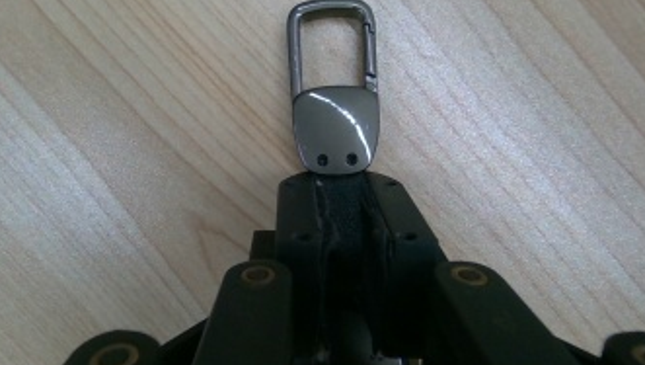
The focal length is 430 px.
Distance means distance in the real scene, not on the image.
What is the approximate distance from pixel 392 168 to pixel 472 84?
0.096 feet

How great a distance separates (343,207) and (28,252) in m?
0.09

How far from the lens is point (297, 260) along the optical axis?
72 mm

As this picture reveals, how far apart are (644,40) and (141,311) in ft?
0.48

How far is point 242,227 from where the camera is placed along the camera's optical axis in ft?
0.36

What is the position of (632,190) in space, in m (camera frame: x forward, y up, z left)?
(0.113, -0.002, -0.080)

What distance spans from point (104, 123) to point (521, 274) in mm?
116

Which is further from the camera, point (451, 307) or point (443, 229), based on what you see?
point (443, 229)

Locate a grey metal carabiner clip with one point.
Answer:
(334, 77)

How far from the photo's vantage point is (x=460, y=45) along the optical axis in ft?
0.36

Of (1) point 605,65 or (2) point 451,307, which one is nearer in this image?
(2) point 451,307

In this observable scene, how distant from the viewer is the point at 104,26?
106 millimetres

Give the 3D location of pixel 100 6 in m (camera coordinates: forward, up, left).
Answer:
(0.105, 0.045, 0.057)

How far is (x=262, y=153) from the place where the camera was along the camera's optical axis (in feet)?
0.36

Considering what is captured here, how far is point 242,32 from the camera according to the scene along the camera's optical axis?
107 mm

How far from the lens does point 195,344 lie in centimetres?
6.5

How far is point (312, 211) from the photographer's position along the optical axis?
0.254 ft
